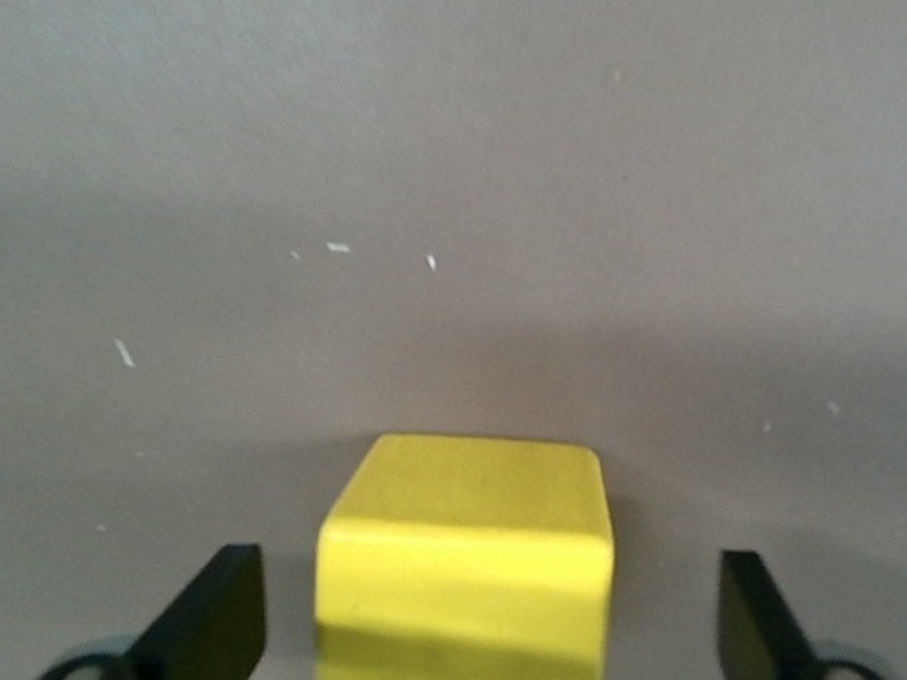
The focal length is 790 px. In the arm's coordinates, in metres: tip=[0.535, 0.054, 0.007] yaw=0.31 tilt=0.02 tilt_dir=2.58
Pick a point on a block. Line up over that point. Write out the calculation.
Block: pixel (465, 577)
Going straight down, the gripper lands at: (499, 571)
Error right in the image ≈ -0.004 m
Error up in the image ≈ 0.015 m
Image right, in the arm's axes = (cos(yaw), sin(yaw)) = (cos(0.31), sin(0.31)) = (0.952, 0.305)
Image up, in the arm's axes = (-sin(yaw), cos(yaw)) = (-0.305, 0.952)
Move = error right × image right + error up × image up = -0.004 × (0.952, 0.305) + 0.015 × (-0.305, 0.952) = (-0.008, 0.013) m
Target = tip + move = (0.535, 0.054) + (-0.008, 0.013) = (0.527, 0.067) m
Length of the move = √((-0.008)² + 0.013²) = 0.015 m
Lined up before the move (within 0.02 m)? 0.015 < 0.02, so yes
